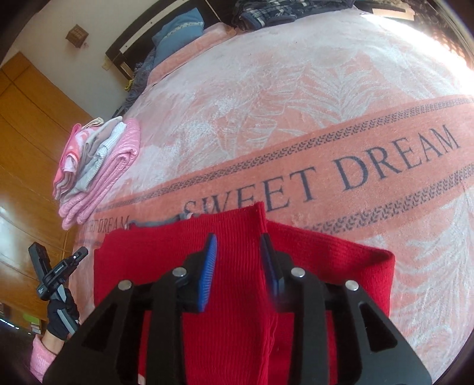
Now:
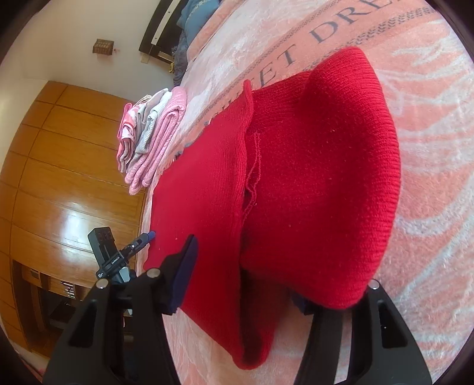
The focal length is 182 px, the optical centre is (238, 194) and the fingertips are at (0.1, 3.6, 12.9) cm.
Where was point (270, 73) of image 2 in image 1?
[281, 196]
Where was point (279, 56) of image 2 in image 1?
[292, 173]
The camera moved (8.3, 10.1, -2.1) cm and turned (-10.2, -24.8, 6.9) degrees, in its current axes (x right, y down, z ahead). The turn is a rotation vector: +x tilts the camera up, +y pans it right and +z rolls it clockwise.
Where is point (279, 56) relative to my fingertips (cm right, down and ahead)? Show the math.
In image 1: (292, 173)
Lens distortion: too large to triangulate
Depth ≈ 17.0 cm
Right of the camera ≈ 5.0 cm
Down from the camera ≈ -16.8 cm
From the fingertips = (right, down, depth) − fingertips = (5.0, -16.8, 17.0) − (0.1, 3.6, 12.9) = (4.9, -20.4, 4.1) cm
Would the fingertips close on that exact spot? no
